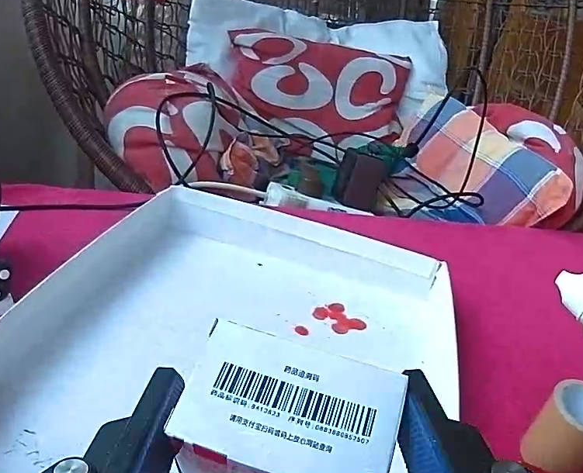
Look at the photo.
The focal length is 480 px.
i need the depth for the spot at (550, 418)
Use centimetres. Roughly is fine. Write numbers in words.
twenty-four centimetres
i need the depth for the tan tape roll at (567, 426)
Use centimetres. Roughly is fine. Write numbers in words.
twenty-three centimetres
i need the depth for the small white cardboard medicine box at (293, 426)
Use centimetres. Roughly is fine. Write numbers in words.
ten centimetres
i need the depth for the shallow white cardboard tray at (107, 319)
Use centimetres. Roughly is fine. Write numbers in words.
thirty centimetres
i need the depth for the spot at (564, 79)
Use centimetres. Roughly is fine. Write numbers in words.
seventy-eight centimetres
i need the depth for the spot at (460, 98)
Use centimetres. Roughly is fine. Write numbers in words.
one hundred centimetres
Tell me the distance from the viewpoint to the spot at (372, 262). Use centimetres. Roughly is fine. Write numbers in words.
forty centimetres
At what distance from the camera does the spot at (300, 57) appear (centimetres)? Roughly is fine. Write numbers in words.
eighty-eight centimetres
